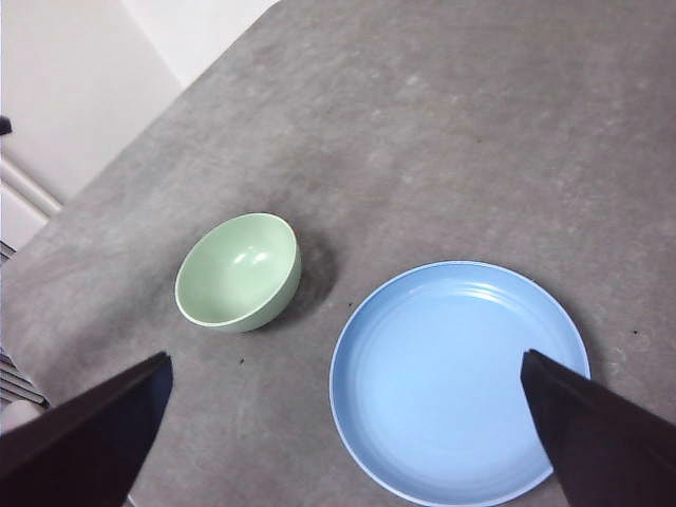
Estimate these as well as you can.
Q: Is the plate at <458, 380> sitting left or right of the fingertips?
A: right
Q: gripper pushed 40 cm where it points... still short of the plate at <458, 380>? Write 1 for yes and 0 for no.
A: 0
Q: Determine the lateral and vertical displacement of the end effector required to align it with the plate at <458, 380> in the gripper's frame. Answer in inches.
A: 3.6 in to the right; 6.6 in down
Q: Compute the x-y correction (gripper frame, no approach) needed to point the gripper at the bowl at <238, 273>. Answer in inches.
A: 4.8 in to the left; 5.7 in down
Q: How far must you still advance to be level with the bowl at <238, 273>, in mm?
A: 391 mm
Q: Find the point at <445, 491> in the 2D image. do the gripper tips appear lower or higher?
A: higher
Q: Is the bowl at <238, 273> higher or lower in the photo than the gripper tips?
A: higher
